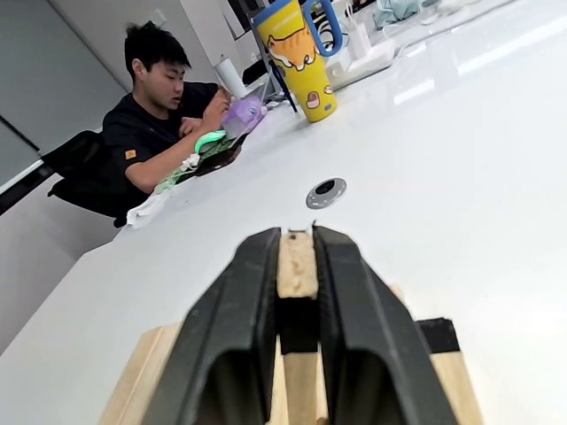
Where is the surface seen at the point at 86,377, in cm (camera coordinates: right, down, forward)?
(-25.9, 19.7, 34.3)

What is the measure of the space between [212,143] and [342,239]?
88.8 centimetres

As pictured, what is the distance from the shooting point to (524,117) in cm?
25.7

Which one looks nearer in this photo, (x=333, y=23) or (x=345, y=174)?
(x=345, y=174)

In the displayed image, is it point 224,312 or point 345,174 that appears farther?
point 345,174

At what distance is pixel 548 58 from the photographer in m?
0.298

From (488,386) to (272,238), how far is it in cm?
14.5

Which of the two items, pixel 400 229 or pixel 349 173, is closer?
pixel 400 229

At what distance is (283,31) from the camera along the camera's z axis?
0.450 metres

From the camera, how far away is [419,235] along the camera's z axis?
0.227 metres

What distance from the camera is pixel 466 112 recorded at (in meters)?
0.310

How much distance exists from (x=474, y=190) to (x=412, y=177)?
63 mm

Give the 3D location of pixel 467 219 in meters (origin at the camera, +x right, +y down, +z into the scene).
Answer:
(0.142, -0.004, 0.214)

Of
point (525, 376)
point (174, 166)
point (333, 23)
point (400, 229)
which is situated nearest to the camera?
point (525, 376)

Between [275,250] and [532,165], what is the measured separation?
0.249 meters

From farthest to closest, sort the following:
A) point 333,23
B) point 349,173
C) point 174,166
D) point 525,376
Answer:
point 174,166
point 333,23
point 349,173
point 525,376

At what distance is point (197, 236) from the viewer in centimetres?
46.8

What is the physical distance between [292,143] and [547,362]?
479 millimetres

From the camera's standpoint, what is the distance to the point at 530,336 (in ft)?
0.475

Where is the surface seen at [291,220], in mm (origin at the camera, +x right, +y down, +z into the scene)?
(4, -4, 345)

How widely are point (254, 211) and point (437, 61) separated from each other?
0.391m

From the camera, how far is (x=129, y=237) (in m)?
0.676

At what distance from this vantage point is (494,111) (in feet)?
0.937
